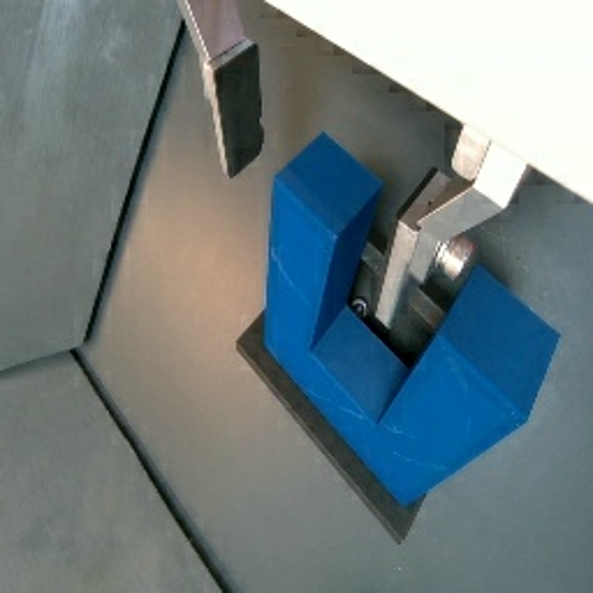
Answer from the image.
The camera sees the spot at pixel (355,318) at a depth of 7.4 in.
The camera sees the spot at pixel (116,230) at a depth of 12.2 in.
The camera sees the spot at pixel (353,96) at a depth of 8.3 in.
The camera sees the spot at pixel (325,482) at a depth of 9.3 in.
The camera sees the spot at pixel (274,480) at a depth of 10.0 in.
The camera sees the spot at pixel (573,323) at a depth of 6.7 in.
